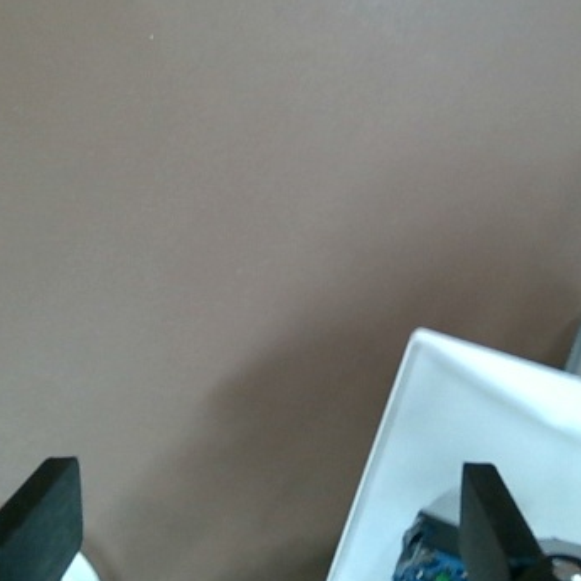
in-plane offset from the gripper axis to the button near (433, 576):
2.5 in right, 4.0 in down
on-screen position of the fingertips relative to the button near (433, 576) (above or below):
above
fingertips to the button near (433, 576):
6.5 in
